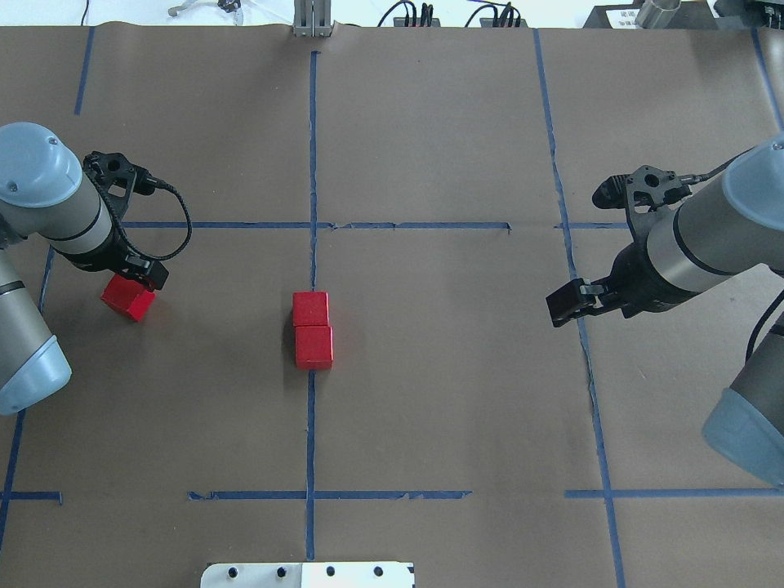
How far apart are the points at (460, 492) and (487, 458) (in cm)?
5.9
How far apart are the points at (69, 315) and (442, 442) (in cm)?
56.8
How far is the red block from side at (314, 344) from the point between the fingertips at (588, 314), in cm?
34.8
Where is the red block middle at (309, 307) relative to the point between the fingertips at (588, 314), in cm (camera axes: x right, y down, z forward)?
-34.0, -0.6, 10.3
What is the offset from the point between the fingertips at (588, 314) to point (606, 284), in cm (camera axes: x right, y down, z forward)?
-2.8, -3.5, -10.2
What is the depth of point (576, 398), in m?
0.80
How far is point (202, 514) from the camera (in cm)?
74.6
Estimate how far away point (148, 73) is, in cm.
99.7
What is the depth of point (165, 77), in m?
0.99
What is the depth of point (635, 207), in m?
0.55
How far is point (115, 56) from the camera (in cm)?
100.2
